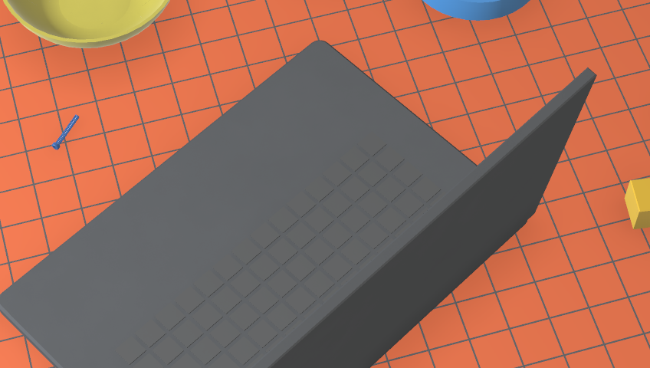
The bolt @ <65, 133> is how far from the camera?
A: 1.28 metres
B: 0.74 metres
A

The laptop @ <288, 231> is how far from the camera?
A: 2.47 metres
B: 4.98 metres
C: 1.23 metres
C

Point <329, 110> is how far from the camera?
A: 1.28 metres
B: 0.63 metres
A

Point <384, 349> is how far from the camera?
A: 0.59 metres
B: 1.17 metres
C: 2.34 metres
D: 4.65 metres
B

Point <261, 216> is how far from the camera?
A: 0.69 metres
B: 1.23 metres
B

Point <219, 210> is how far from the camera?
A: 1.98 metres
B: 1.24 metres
B

